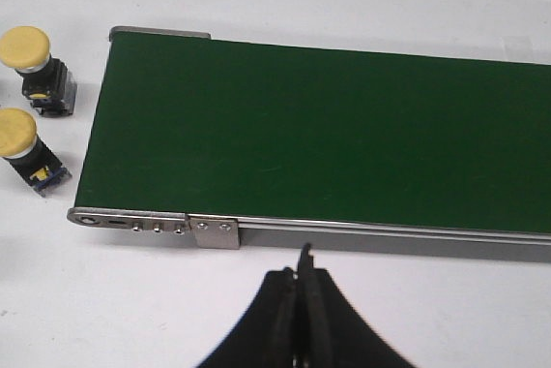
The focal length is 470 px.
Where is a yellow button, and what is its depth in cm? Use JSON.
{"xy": [10, 131], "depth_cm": 33.3}
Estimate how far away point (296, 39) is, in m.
0.479
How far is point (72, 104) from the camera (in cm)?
42.6
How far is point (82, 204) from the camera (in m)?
0.322
